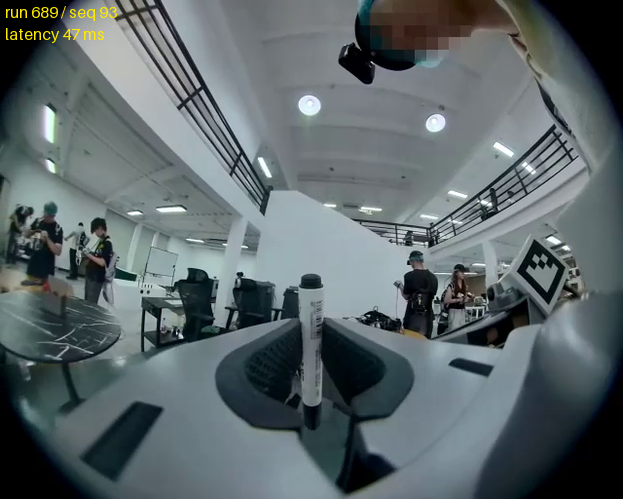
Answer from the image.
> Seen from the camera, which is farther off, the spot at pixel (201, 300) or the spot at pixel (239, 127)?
the spot at pixel (239, 127)
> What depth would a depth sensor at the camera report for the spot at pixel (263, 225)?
4.09m
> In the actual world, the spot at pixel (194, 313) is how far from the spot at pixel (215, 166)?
2.26m
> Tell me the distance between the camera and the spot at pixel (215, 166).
2.04m
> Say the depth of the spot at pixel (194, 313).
1.45m
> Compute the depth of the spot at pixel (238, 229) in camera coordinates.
3.16m
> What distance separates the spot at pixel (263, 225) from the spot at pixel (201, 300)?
2.83m
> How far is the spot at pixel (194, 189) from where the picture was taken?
2.52m
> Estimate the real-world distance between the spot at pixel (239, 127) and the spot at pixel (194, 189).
1.78m
